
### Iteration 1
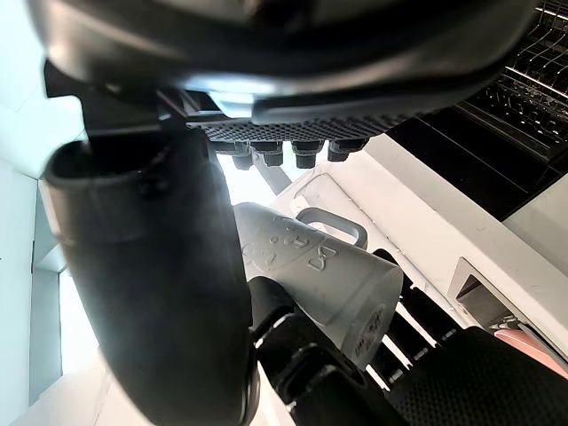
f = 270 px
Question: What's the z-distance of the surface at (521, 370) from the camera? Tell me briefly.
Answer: Maybe 11.3 centimeters.


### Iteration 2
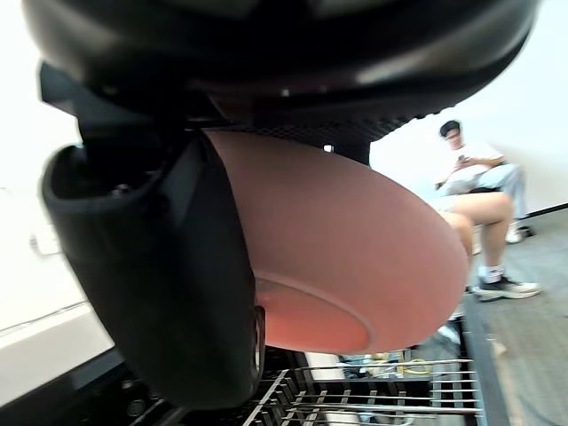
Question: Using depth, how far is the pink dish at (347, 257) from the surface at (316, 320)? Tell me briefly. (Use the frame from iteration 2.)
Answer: roughly 5.8 centimeters

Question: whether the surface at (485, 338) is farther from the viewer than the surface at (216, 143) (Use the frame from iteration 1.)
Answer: yes

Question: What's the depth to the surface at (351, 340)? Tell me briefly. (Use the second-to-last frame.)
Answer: Looks like 11.1 centimeters.

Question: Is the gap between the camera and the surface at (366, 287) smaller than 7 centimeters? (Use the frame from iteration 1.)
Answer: no

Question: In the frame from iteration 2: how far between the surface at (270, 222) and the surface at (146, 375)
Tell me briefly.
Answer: Straight line: 4.9 centimeters.

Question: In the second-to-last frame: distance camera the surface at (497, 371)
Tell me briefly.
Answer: Close to 11.9 centimeters.

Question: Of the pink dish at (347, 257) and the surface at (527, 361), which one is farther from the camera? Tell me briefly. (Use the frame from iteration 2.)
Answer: That's the surface at (527, 361).

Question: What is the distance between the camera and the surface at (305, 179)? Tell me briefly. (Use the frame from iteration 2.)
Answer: Around 7.9 centimeters.

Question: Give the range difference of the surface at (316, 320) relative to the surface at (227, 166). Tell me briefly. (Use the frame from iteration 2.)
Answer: 5.1 centimeters more distance.

